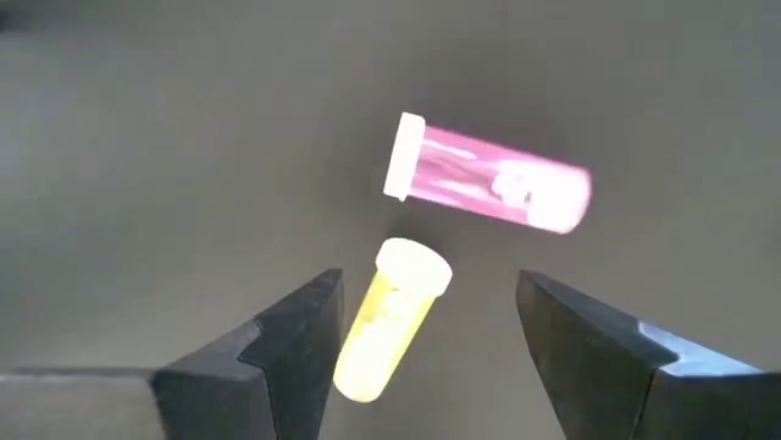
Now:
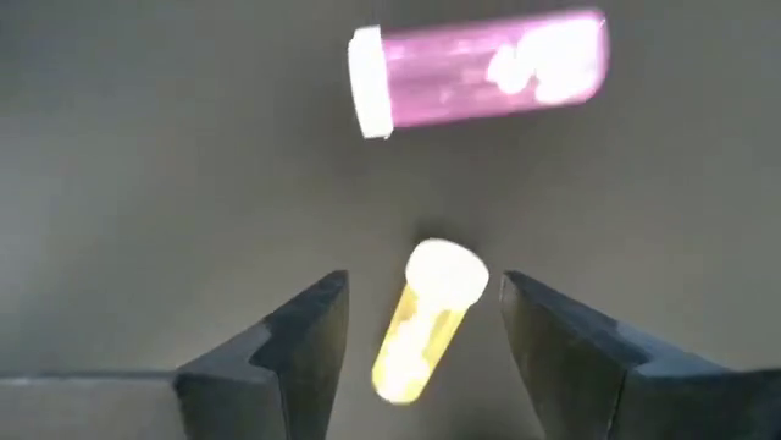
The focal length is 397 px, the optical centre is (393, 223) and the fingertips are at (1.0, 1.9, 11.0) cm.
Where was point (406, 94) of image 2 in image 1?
[428, 175]
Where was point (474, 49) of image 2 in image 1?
[488, 163]
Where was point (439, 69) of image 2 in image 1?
[459, 167]
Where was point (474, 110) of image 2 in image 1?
[477, 209]
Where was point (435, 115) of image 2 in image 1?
[444, 201]
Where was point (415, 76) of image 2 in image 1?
[439, 164]
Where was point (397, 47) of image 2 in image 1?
[433, 138]
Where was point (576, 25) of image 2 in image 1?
[570, 179]
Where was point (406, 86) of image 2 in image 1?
[430, 168]
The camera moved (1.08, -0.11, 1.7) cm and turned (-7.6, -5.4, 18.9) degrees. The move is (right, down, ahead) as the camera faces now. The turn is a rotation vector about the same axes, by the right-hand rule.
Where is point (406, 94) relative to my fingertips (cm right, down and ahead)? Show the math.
Same point in image 1: (428, 175)
Lens distortion: small
With the camera's turn undone = (428, 175) rotated by (7.6, 5.4, -18.9) degrees = (440, 105)
Disparity in x = 440 − 406 = 34 px
Pixels from centre = 440 − 393 = 47 px
Depth = (focal length × move right − pixels from centre × move ahead) / disparity = (397 × 1.08 − 47 × 1.7) / 34 = (428.76 − 79.9) / 34 = 348.86 / 34 = 10.3 cm
Right of the camera = (x − centre x) × depth / focal length = (406 − 393) × 10.3 / 397 = 0.3 cm
Down from the camera = (y − centre y) × depth / focal length = (94 − 223) × 10.3 / 397 = -3.3 cm
From the fingertips = (right, down, depth) − fingertips = (0.3, -3.3, 10.3) − (1.0, 1.9, 11.0) = (-0.7, -5.2, -0.7) cm
Between the fingers? no
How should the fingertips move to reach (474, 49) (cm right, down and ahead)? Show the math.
Same point in image 1: (488, 163)
Lens distortion: small
With the camera's turn undone = (488, 163) rotated by (7.6, 5.4, -18.9) degrees = (497, 70)
Disparity in x = 497 − 474 = 23 px
Pixels from centre = 497 − 393 = 104 px
Depth = (focal length × move right − pixels from centre × move ahead) / disparity = (397 × 1.08 − 104 × 1.7) / 23 = (428.76 − 176.8) / 23 = 251.96 / 23 = 11.0 cm
Right of the camera = (x − centre x) × depth / focal length = (474 − 393) × 11.0 / 397 = 2.2 cm
Down from the camera = (y − centre y) × depth / focal length = (49 − 223) × 11.0 / 397 = -4.8 cm
From the fingertips = (right, down, depth) − fingertips = (2.2, -4.8, 11.0) − (1.0, 1.9, 11.0) = (1.2, -6.7, 0.0) cm
Between the fingers? no
